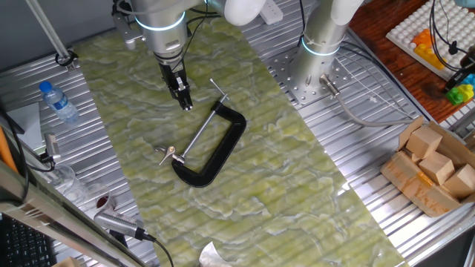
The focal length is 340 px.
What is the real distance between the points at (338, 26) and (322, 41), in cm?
7.1
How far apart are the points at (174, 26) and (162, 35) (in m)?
0.029
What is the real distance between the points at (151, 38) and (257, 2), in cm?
23.0
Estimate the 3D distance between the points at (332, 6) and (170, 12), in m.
0.470
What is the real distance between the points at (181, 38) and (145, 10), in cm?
11.0
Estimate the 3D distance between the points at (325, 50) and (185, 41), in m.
0.501
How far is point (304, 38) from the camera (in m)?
1.086
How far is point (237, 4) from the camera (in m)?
0.613
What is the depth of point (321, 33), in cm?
101.0
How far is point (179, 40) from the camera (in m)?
0.728
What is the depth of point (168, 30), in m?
0.696
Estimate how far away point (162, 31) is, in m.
0.685
